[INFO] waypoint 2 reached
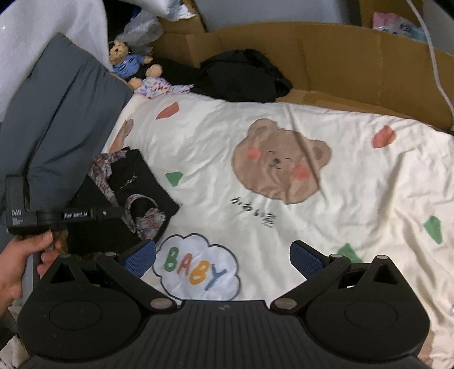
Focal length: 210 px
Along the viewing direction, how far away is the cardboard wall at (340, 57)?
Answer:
Looking through the camera, the cardboard wall at (340, 57) is about 0.387 meters away.
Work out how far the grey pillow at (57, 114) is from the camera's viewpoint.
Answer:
The grey pillow at (57, 114) sits 0.472 meters from the camera.
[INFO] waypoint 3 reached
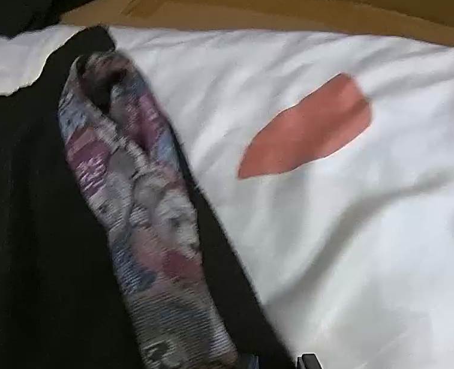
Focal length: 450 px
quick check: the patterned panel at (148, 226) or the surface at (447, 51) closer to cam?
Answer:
Out of the patterned panel at (148, 226) and the surface at (447, 51), closest to the camera is the patterned panel at (148, 226).
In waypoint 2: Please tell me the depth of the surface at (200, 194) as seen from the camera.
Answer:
The camera sees the surface at (200, 194) at a depth of 0.440 meters.
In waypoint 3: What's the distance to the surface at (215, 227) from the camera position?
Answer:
The estimated depth of the surface at (215, 227) from the camera is 0.177 meters.
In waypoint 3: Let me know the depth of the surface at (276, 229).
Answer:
The range from the camera to the surface at (276, 229) is 0.180 meters.
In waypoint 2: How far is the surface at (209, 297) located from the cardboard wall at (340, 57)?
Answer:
The segment joining the surface at (209, 297) and the cardboard wall at (340, 57) has a length of 0.602 meters.
